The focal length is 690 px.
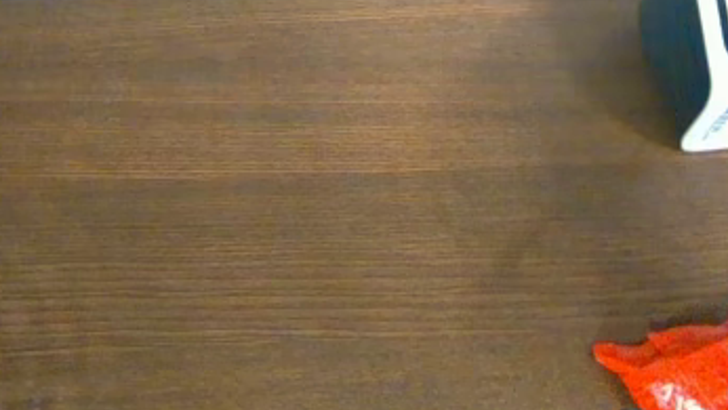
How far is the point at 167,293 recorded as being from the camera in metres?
0.386

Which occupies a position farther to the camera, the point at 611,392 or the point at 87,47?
the point at 87,47

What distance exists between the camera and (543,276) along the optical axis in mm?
421

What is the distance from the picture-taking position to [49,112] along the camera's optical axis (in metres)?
0.423

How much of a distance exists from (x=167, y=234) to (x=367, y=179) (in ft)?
0.420

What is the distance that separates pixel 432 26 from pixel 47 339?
0.324 m

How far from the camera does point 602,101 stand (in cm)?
47.7

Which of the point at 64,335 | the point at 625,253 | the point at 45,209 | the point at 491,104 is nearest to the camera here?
the point at 64,335

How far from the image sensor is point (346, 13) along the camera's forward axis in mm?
482

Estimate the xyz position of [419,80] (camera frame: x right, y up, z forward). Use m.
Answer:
(0.035, 0.083, 0.467)

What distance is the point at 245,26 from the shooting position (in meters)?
0.468

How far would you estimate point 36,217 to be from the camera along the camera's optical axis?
0.393 meters

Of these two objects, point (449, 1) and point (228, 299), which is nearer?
point (228, 299)

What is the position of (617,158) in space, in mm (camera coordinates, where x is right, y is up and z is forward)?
(159, 30, 461)

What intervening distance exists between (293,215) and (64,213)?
14.0cm

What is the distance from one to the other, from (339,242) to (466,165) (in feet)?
0.320

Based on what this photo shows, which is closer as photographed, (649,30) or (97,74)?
(97,74)

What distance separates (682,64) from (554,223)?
0.129 m

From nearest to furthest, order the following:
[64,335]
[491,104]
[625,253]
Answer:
[64,335], [625,253], [491,104]

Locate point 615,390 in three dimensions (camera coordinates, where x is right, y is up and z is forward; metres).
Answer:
(0.138, -0.103, 0.398)

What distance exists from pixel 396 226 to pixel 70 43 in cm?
25.3

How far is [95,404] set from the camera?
1.167ft

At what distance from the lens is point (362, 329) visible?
1.290 ft
